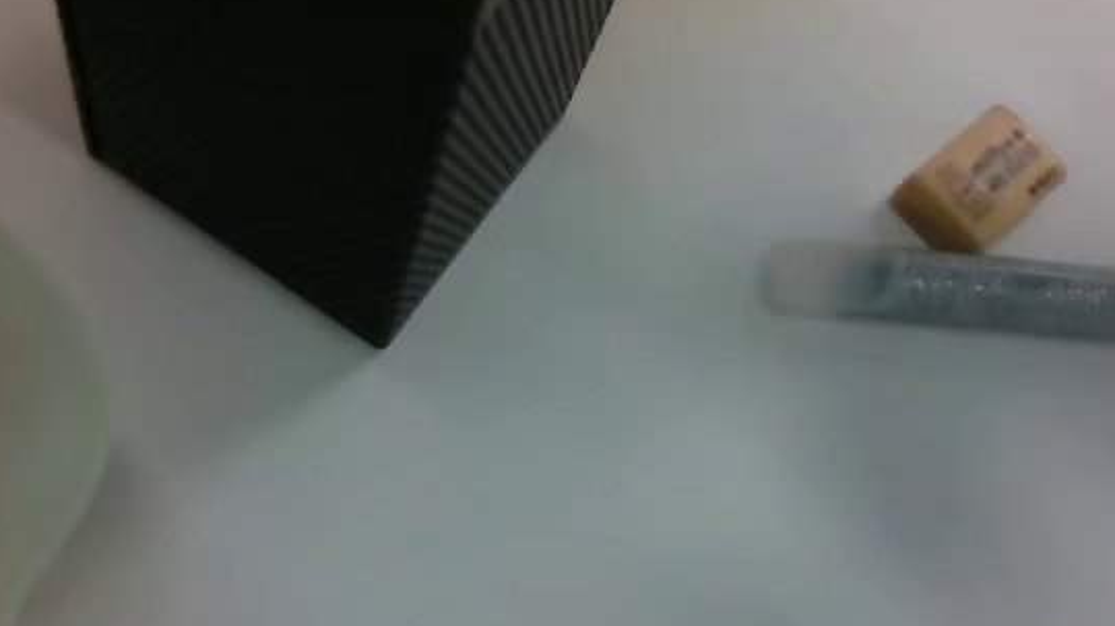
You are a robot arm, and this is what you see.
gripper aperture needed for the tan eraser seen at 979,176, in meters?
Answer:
0.023m.
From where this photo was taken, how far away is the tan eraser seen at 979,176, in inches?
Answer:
11.0in.
